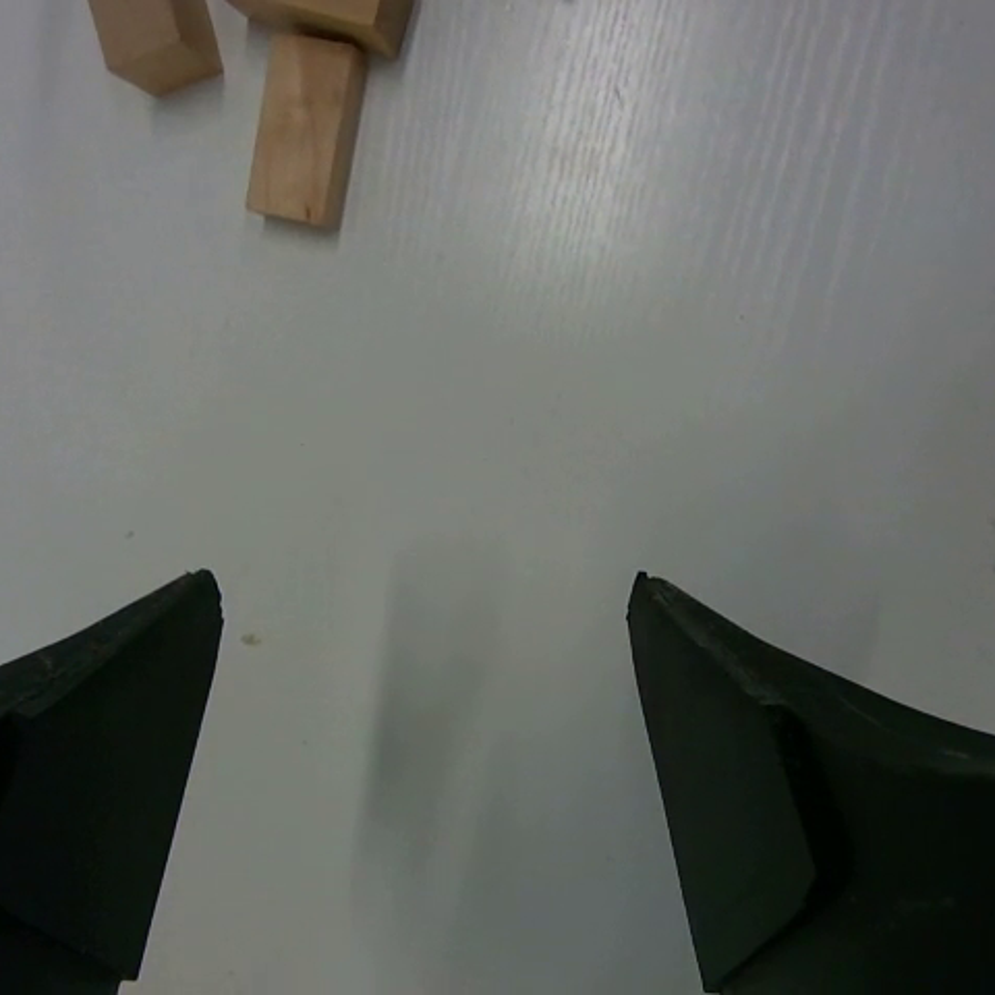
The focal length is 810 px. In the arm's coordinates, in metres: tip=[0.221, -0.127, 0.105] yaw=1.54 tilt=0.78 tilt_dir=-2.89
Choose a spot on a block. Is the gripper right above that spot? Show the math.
Block: pixel (314, 73)
Going straight down, the gripper lands at: (524, 517)
Error right in the picture ≈ -0.056 m
Error up in the picture ≈ 0.127 m
Picture right, in the arm's axes = (cos(yaw), sin(yaw)) = (cos(1.54), sin(1.54)) = (0.031, 1.000)
Picture up, in the arm's axes = (-sin(yaw), cos(yaw)) = (-1.000, 0.031)
Move = error right · picture right + error up · picture up = -0.056 · (0.031, 1.000) + 0.127 · (-1.000, 0.031) = (-0.129, -0.052) m
Target = tip + move = (0.221, -0.127) + (-0.129, -0.052) = (0.092, -0.179) m
Distance to move = √((-0.129)² + (-0.052)²) = 0.139 m
Lined up (within 0.02 m)? 0.139 ≥ 0.02, so no
